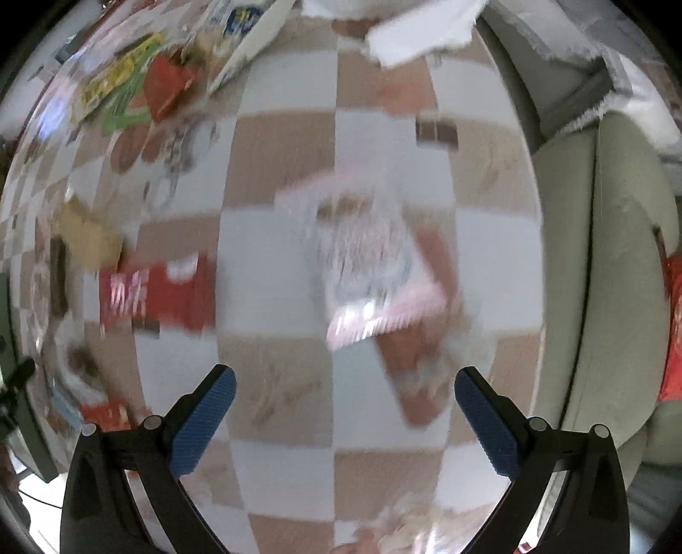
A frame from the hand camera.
viewer distance to the red packet at (158, 294):
0.106 m
estimated depth of the surface at (439, 353):
0.109 m
camera depth of the white-pink pouch at (371, 273):
0.108 m
the surface at (336, 412) camera depth:
0.109 m
the surface at (281, 183) distance from lens:
0.104 m
the surface at (512, 332) camera distance:
0.110 m
depth to the surface at (168, 400):
0.110 m
